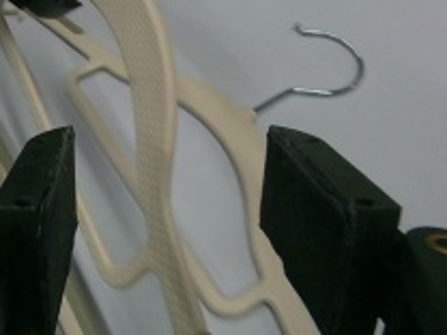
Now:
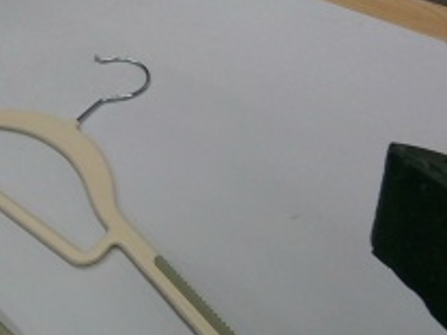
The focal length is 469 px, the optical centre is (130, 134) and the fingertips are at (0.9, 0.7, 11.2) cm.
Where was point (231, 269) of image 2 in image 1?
out of view
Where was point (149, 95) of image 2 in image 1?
[354, 95]
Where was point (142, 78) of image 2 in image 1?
[352, 71]
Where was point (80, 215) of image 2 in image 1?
[231, 245]
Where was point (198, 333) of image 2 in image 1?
out of view
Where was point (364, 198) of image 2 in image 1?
out of view
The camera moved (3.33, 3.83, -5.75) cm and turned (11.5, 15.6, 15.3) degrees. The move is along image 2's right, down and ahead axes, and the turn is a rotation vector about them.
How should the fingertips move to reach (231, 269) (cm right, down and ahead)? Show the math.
In image 1: out of view, so can't triangulate
Estimated depth ≈ 23.0 cm
Right of the camera = (x - centre x) * depth / focal length = (231 - 130) * 23.0 / 469 = 5.0 cm
Down from the camera = (y - centre y) * depth / focal length = (269 - 134) * 23.0 / 469 = 6.6 cm
From the fingertips = (right, down, depth) - fingertips = (5.0, 6.6, 23.0) - (0.9, 0.7, 11.2) = (4.1, 5.9, 11.8) cm
If I closed now, would that point be between the fingertips? no
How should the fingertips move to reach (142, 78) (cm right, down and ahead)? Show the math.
In image 1: (352, 71)
Lens distortion: small
With the camera's turn undone = (352, 71) rotated by (-11.5, -15.6, -15.3) degrees = (200, 131)
Parallax in x = 200 - 142 = 58 px
Pixels from centre = 200 - 130 = 70 px
Depth = (focal length * move right - pixels from centre * move ahead) / parallax = (469 * 3.33 - 70 * (-5.75)) / 58 = (1561.77 - (-402.5)) / 58 = 1964.27 / 58 = 33.9 cm
Right of the camera = (x - centre x) * depth / focal length = (142 - 130) * 33.9 / 469 = 0.9 cm
Down from the camera = (y - centre y) * depth / focal length = (78 - 134) * 33.9 / 469 = -4.0 cm
From the fingertips = (right, down, depth) - fingertips = (0.9, -4.0, 33.9) - (0.9, 0.7, 11.2) = (0.0, -4.7, 22.7) cm
If I closed now, would that point be between the fingertips? no
